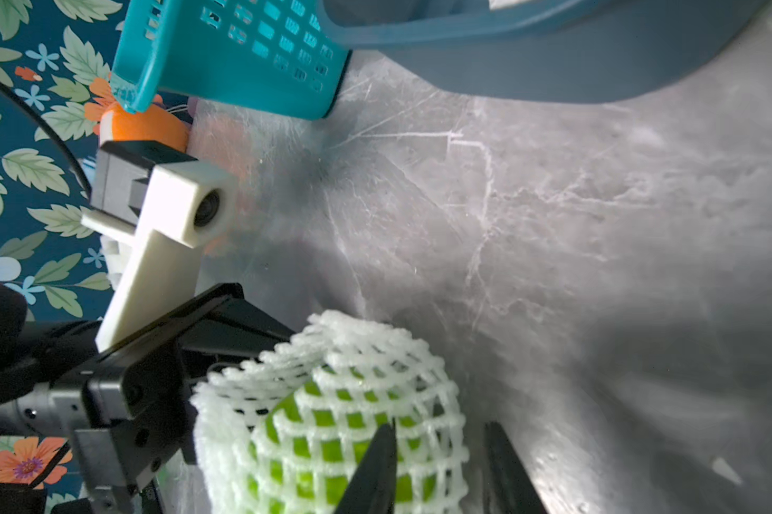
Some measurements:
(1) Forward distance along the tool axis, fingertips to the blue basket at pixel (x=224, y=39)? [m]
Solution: 0.149 m.
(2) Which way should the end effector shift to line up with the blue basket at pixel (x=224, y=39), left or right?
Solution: Left.
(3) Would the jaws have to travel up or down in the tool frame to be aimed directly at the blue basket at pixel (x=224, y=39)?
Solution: Up.
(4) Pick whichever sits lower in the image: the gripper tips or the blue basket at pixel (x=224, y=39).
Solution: The gripper tips.
